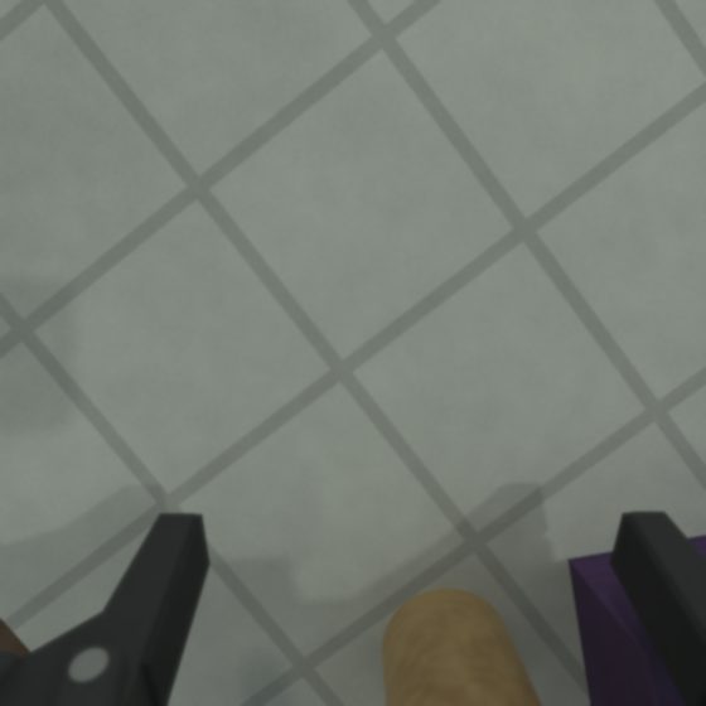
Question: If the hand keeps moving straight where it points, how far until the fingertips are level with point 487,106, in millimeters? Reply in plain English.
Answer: Measured along the approach axis, the fingertips are short of point 487,106 by 51 mm.

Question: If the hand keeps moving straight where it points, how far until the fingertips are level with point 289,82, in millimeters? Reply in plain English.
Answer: Measured along the approach axis, the fingertips are short of point 289,82 by 52 mm.

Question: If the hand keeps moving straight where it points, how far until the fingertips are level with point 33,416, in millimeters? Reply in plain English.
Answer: Measured along the approach axis, the fingertips are short of point 33,416 by 29 mm.

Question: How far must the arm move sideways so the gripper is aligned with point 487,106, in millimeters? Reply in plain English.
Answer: Centering the tool tip on point 487,106 calls for a sideways translation of 18 mm right.

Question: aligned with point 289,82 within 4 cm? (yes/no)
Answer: no

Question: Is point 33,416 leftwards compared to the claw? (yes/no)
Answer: yes

